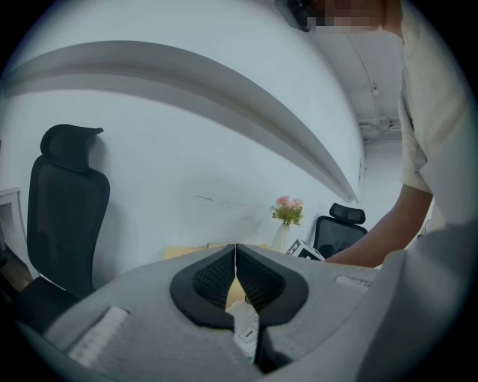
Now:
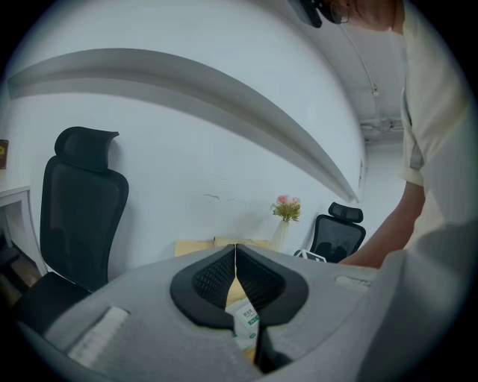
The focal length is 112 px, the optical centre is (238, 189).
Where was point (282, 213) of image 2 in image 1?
[283, 216]
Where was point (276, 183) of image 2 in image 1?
[275, 184]
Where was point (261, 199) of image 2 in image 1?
[260, 201]
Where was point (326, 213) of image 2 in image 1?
[327, 214]
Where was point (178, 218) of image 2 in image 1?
[168, 222]
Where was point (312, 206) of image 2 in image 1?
[313, 207]
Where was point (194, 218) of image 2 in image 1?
[186, 222]
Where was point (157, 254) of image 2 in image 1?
[148, 261]
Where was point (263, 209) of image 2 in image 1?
[261, 211]
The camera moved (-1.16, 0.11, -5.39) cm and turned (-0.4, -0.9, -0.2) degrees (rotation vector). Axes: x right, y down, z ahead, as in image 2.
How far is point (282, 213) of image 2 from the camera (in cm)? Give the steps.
Match in image 1: (283, 216)
Lens distortion: small
Without the rotation = (283, 216) rotated by (0.4, 0.9, 0.2) degrees = (285, 216)
Shift in x = 285 - 282 = 3 px, too small to triangulate
Estimated depth: about 56.1 cm
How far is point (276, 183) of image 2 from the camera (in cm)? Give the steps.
Match in image 1: (275, 184)
Lens distortion: small
Without the rotation = (275, 184) rotated by (0.4, 0.9, 0.2) degrees = (277, 183)
Shift in x = 277 - 276 = 1 px, too small to triangulate
Estimated depth: about 72.9 cm
